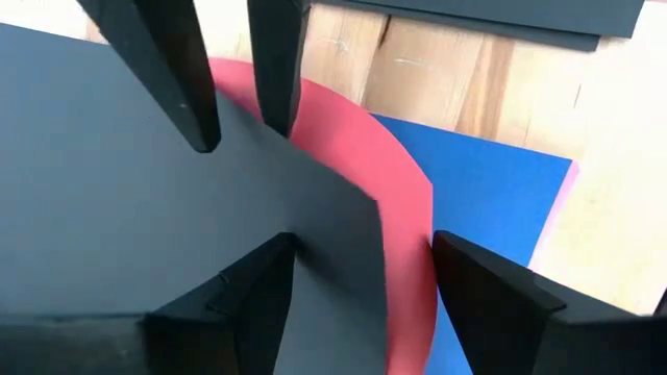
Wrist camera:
Operator: In this wrist-cam shot, is the black sheet at (94, 234) on the left or the right side of the fingers?
Robot: From what I can see, left.
Operator: What is the distance between the camera and the black sheet at (94, 234)? (in cm)
Robot: I'd say 20.8 cm.
